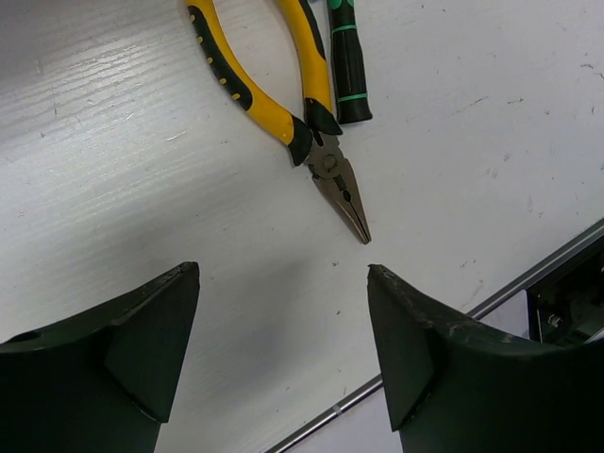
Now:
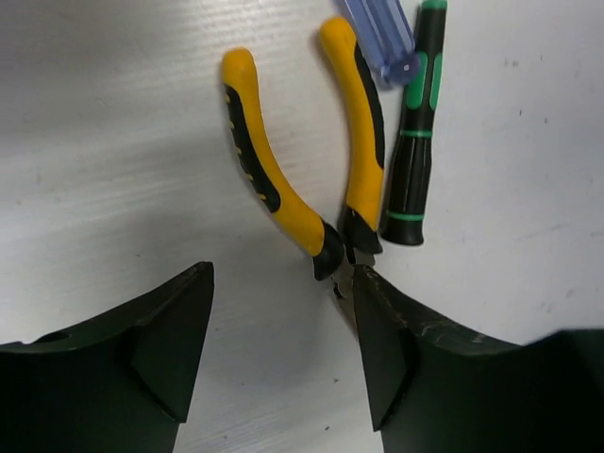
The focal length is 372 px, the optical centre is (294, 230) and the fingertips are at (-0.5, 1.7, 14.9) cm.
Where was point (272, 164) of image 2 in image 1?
[238, 68]
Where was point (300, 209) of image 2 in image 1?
[269, 103]
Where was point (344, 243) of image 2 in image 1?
[310, 127]
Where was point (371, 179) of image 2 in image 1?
[318, 69]
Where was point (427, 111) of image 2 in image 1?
[348, 8]
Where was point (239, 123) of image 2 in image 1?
[206, 35]
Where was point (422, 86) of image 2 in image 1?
out of view
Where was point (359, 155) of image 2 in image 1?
[303, 50]
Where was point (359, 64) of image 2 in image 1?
out of view
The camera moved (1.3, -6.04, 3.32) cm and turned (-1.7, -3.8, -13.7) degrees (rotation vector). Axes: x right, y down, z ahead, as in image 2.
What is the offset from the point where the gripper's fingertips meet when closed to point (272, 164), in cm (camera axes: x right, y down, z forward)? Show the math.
In image 1: (238, 68)
Lens distortion: small
With the camera's turn undone = (238, 68) rotated by (1.7, 3.8, 13.7) degrees = (304, 50)
Shift in y = 50 - 164 = -114 px
Pixels from centre = 50 - 230 = -180 px
Depth = (focal length * move down - pixels from centre * move ahead) / shift = (372 * (-6.04) - (-180) * 3.32) / (-114) = (-2246.88 - (-597.6)) / (-114) = -1649.28 / (-114) = 14.5 cm
Right of the camera = (x - centre x) * depth / focal length = (272 - 294) * 14.5 / 372 = -0.9 cm
Down from the camera = (y - centre y) * depth / focal length = (164 - 230) * 14.5 / 372 = -2.6 cm
From the fingertips = (right, down, depth) - fingertips = (-0.9, -2.6, 14.5) - (-0.5, 1.7, 14.9) = (-0.4, -4.3, -0.4) cm
Between the fingers? no
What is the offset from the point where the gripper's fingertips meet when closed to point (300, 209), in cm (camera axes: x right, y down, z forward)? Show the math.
In image 1: (269, 103)
Lens distortion: small
With the camera's turn undone = (269, 103) rotated by (1.7, 3.8, 13.7) degrees = (326, 91)
Shift in y = 91 - 209 = -118 px
Pixels from centre = 91 - 230 = -139 px
Depth = (focal length * move down - pixels from centre * move ahead) / shift = (372 * (-6.04) - (-139) * 3.32) / (-118) = (-2246.88 - (-461.48)) / (-118) = -1785.4 / (-118) = 15.1 cm
Right of the camera = (x - centre x) * depth / focal length = (300 - 294) * 15.1 / 372 = 0.2 cm
Down from the camera = (y - centre y) * depth / focal length = (209 - 230) * 15.1 / 372 = -0.9 cm
From the fingertips = (right, down, depth) - fingertips = (0.2, -0.9, 15.1) - (-0.5, 1.7, 14.9) = (0.7, -2.6, 0.2) cm
Between the fingers? no
